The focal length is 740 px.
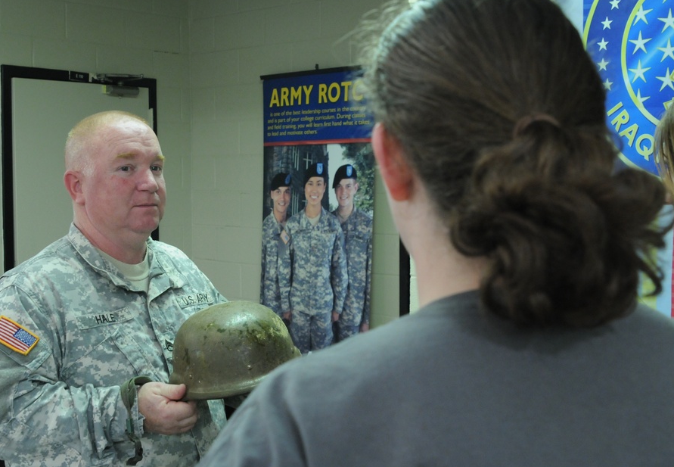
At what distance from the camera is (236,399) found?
2.11 meters

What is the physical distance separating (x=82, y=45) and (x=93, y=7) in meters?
0.27

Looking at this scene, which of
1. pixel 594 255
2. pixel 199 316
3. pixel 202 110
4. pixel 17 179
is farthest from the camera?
pixel 202 110

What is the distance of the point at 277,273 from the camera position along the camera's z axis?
4.69m

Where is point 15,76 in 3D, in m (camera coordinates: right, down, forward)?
(-1.89, -0.93, 4.30)

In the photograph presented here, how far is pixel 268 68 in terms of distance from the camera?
15.9ft

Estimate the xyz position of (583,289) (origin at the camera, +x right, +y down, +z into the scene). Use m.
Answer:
(0.22, 0.05, 0.67)

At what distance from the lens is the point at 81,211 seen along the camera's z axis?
2200mm

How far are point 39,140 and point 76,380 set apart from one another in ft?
9.50

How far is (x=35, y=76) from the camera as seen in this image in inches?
174

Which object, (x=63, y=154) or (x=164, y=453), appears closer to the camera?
(x=164, y=453)

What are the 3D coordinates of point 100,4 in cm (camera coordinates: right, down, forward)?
(-154, -149, 476)

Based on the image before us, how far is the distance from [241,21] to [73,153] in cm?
299

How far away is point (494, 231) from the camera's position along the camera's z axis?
26.8 inches

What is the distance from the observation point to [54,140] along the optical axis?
178 inches

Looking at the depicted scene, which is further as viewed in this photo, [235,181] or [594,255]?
[235,181]

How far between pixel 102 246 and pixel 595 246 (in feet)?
5.79

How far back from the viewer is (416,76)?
72 centimetres

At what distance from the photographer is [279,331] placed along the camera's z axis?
1.94 m

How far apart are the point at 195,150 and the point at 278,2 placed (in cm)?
123

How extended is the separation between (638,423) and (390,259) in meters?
3.62

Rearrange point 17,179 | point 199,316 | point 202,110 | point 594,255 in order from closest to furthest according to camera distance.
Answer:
1. point 594,255
2. point 199,316
3. point 17,179
4. point 202,110

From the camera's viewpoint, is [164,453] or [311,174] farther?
[311,174]
